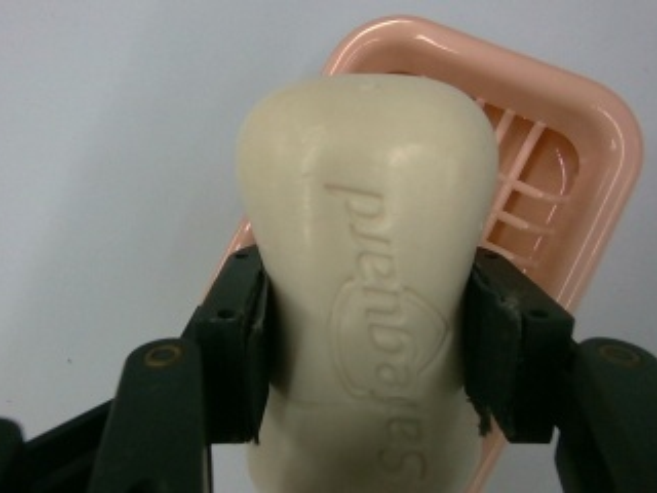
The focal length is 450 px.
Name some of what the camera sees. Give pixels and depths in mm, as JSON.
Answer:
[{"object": "cream Safeguard soap bar", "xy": [368, 270], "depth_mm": 80}]

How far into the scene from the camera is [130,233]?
6.61 inches

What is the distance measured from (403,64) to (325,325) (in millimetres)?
92

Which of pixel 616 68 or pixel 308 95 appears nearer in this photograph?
pixel 308 95

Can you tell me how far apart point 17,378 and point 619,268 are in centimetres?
21.5

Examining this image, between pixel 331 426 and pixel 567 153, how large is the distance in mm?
102

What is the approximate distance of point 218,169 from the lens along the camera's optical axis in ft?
0.541

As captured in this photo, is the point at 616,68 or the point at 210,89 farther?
the point at 210,89

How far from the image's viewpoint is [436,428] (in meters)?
0.085

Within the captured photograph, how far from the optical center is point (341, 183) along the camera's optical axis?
0.254ft

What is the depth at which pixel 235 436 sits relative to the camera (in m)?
0.075

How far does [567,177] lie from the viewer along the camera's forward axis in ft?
0.423

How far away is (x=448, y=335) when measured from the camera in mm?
86

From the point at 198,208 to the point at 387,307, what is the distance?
105 mm

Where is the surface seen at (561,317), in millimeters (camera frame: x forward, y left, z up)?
(72, -38, -11)

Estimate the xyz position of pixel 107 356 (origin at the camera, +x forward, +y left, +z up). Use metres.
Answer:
(0.163, 0.081, -0.040)

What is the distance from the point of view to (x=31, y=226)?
0.176m

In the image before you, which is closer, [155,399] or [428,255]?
[155,399]
